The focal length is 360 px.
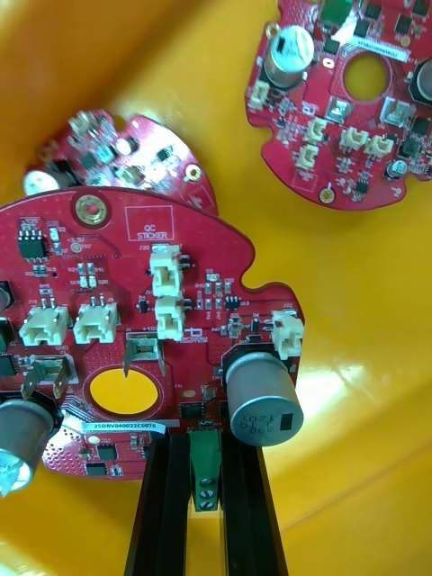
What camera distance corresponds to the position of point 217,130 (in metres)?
0.157

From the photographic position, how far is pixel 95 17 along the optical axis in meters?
0.115

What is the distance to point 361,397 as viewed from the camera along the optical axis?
0.201 meters

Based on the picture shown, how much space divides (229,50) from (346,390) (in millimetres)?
181

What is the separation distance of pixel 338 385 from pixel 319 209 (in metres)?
0.101

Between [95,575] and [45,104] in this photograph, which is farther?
[95,575]

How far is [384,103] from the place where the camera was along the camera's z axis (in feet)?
0.476

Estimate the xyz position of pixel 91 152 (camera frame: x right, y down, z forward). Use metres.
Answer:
(-0.050, -0.055, 0.153)

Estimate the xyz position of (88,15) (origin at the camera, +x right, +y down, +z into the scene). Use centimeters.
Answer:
(-3.8, -8.4, 11.2)

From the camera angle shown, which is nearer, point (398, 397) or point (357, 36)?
point (357, 36)

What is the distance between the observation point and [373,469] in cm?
21.8

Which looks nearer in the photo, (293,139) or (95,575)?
(293,139)

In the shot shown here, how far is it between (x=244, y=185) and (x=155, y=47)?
0.069 meters

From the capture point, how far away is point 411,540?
19.4cm

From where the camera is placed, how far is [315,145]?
0.480 ft

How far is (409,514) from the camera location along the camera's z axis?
0.202m

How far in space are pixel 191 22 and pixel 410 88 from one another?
3.72 inches
